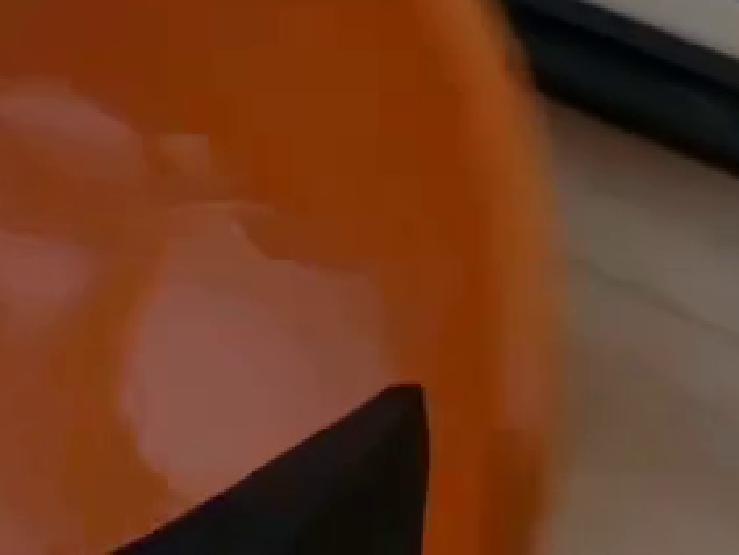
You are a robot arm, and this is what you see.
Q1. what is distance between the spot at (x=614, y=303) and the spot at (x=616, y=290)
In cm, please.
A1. approx. 0.3 cm

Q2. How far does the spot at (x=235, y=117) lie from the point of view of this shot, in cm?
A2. approx. 19.8 cm

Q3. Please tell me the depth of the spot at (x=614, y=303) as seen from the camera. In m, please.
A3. approx. 0.193 m

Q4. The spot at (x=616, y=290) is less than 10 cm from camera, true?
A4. no

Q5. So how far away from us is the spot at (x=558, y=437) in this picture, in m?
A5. approx. 0.192 m

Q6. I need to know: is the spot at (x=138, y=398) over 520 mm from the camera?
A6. no

